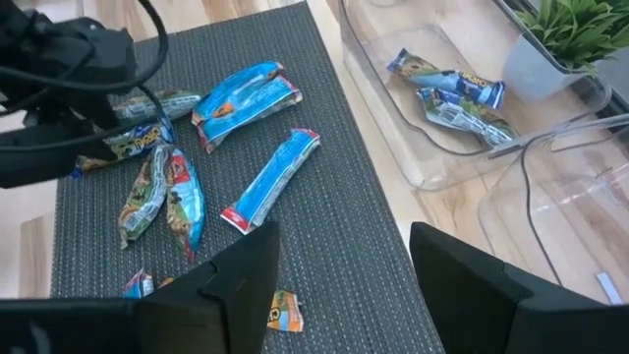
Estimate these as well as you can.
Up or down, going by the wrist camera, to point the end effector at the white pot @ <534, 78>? Up.
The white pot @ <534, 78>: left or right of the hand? Right.
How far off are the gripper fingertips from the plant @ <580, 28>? 0.334 m.
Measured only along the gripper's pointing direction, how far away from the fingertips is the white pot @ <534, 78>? 0.273 m.
